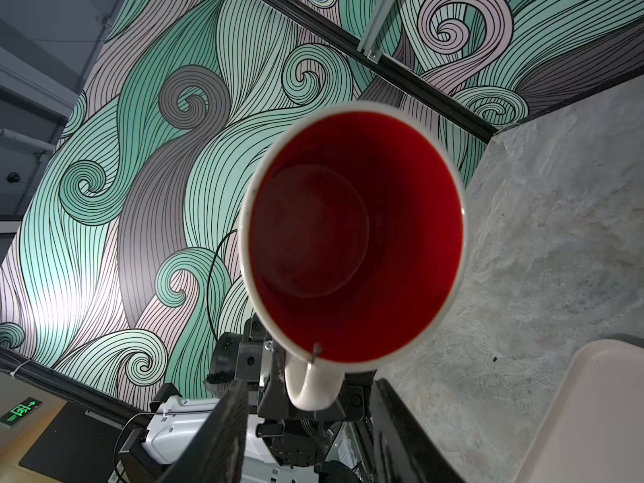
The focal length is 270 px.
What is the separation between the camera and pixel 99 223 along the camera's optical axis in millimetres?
642

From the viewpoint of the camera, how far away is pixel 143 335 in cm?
67.3

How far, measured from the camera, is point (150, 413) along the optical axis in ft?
1.201

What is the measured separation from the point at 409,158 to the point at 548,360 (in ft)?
1.298

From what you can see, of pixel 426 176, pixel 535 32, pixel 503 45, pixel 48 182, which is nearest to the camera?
pixel 426 176

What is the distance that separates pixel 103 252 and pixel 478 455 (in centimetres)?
83.7

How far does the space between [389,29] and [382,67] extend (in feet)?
0.290

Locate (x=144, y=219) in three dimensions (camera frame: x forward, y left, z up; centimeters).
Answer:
(65.7, 44.6, 5.2)

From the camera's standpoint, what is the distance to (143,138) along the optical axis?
0.644 m

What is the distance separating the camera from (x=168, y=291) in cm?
67.6

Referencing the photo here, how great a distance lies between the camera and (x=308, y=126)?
3.51 inches

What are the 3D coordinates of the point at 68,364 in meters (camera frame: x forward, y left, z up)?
(0.649, 0.636, -0.289)

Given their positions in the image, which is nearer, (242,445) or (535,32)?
(242,445)

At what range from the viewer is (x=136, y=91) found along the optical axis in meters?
0.633

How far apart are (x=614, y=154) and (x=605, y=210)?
0.292 ft

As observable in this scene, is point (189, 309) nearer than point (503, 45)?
No

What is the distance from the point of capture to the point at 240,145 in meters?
0.678

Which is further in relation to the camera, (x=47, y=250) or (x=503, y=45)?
(x=47, y=250)

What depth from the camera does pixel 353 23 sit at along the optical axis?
644 millimetres

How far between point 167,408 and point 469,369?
1.512ft

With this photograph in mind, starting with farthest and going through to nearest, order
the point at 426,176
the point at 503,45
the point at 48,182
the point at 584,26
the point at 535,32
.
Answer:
the point at 48,182 → the point at 503,45 → the point at 535,32 → the point at 584,26 → the point at 426,176

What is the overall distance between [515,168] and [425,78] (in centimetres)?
30.0

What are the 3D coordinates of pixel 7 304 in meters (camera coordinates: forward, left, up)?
(0.622, 0.767, -0.143)
